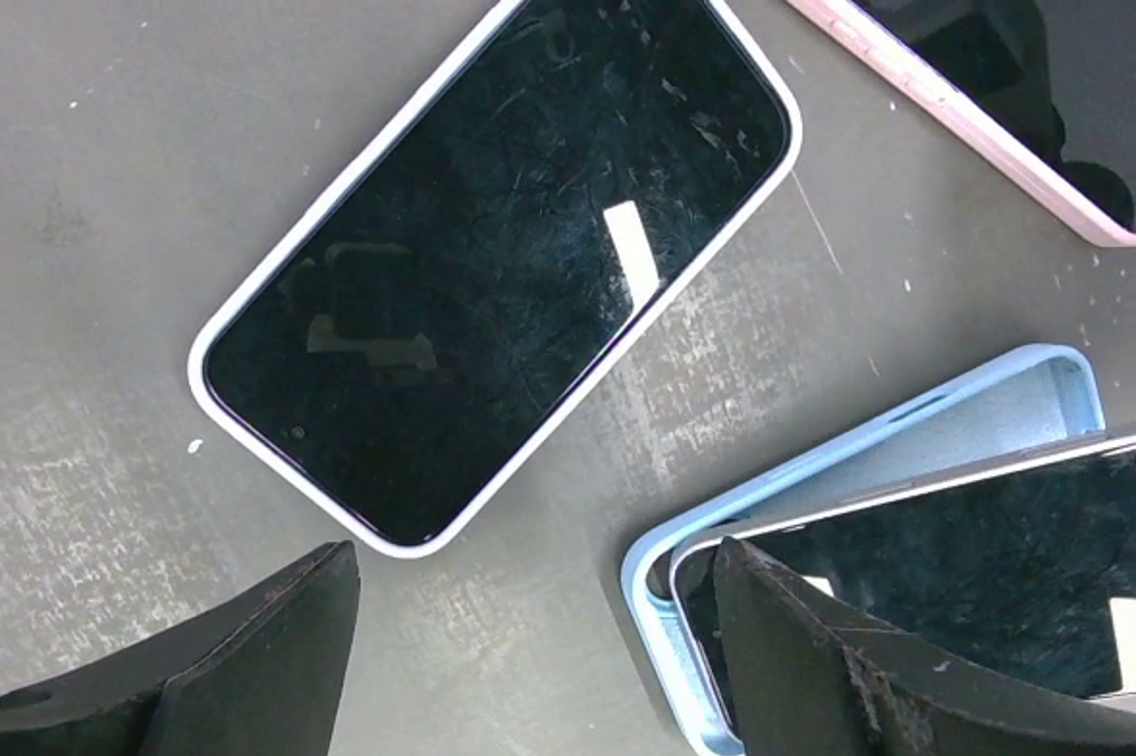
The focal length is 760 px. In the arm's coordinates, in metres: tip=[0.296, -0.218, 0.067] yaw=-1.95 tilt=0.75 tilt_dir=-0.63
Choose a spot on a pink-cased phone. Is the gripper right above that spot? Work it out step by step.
Pink-cased phone: at (940, 95)
Going straight down, the gripper lands at: (492, 508)
Error right in the picture ≈ 0.116 m
Error up in the picture ≈ 0.106 m
Picture right, in the arm's axes = (cos(yaw), sin(yaw)) = (cos(-1.95), sin(-1.95)) = (-0.370, -0.929)
Picture up, in the arm's axes = (-sin(yaw), cos(yaw)) = (0.929, -0.370)
Move = error right · picture right + error up · picture up = 0.116 · (-0.370, -0.929) + 0.106 · (0.929, -0.370) = (0.056, -0.147) m
Goal = tip + move = (0.296, -0.218) + (0.056, -0.147) = (0.352, -0.365) m
Distance to move = √(0.056² + (-0.147)²) = 0.157 m
Lined up (within 0.02 m)? 0.157 ≥ 0.02, so no
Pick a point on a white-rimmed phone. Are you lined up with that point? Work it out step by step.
White-rimmed phone: at (1001, 560)
Going straight down, the gripper lands at: (492, 508)
Error right in the picture ≈ 0.122 m
Error up in the picture ≈ -0.012 m
Picture right, in the arm's axes = (cos(yaw), sin(yaw)) = (cos(-1.95), sin(-1.95)) = (-0.370, -0.929)
Picture up, in the arm's axes = (-sin(yaw), cos(yaw)) = (0.929, -0.370)
Move = error right · picture right + error up · picture up = 0.122 · (-0.370, -0.929) + (-0.012) · (0.929, -0.370) = (-0.056, -0.109) m
Goal = tip + move = (0.296, -0.218) + (-0.056, -0.109) = (0.240, -0.327) m
Distance to move = √((-0.056)² + (-0.109)²) = 0.123 m
Lined up (within 0.02 m)? 0.123 ≥ 0.02, so no
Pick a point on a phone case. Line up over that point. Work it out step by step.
Phone case: at (195, 384)
Going straight down, the gripper lands at: (492, 508)
Error right in the picture ≈ -0.068 m
Error up in the picture ≈ 0.034 m
Picture right, in the arm's axes = (cos(yaw), sin(yaw)) = (cos(-1.95), sin(-1.95)) = (-0.370, -0.929)
Picture up, in the arm's axes = (-sin(yaw), cos(yaw)) = (0.929, -0.370)
Move = error right · picture right + error up · picture up = -0.068 · (-0.370, -0.929) + 0.034 · (0.929, -0.370) = (0.057, 0.051) m
Goal = tip + move = (0.296, -0.218) + (0.057, 0.051) = (0.353, -0.167) m
Distance to move = √(0.057² + 0.051²) = 0.076 m
Lined up to begin with (within 0.02 m)? 0.076 ≥ 0.02, so no
